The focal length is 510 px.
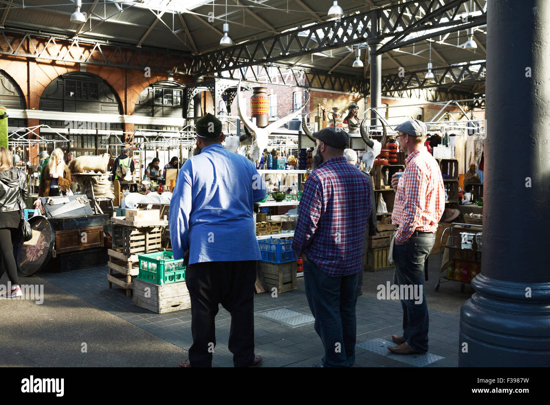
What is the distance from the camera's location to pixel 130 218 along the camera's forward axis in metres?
6.41

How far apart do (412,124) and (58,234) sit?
581 centimetres

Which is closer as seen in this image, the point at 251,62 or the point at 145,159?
the point at 145,159

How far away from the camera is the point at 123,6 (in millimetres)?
18984

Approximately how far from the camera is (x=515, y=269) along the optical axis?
9.17 ft

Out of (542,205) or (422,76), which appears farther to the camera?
(422,76)

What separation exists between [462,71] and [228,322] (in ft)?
74.0

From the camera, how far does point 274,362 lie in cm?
416

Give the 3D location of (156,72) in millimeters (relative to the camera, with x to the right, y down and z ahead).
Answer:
(-5525, -6056, 23516)

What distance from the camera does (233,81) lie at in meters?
25.7

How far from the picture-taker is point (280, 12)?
60.7 feet

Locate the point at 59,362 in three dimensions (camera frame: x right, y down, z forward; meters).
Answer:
(-1.75, 1.30, 4.11)

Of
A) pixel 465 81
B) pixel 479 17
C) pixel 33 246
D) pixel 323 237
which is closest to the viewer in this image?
pixel 323 237

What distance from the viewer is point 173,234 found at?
338cm

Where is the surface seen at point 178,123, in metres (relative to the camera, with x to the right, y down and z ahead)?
(-4.73, -3.84, 24.70)

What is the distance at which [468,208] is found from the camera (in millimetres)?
10445

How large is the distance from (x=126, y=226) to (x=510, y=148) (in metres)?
4.83

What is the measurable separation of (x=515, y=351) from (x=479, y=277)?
0.45 meters

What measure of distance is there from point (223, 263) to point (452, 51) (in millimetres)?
24034

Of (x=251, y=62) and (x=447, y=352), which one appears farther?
(x=251, y=62)

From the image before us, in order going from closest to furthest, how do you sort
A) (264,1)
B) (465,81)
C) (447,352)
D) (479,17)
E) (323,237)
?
(323,237), (447,352), (479,17), (264,1), (465,81)

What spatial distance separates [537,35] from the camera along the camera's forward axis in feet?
9.18

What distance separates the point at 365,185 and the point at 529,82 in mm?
1275
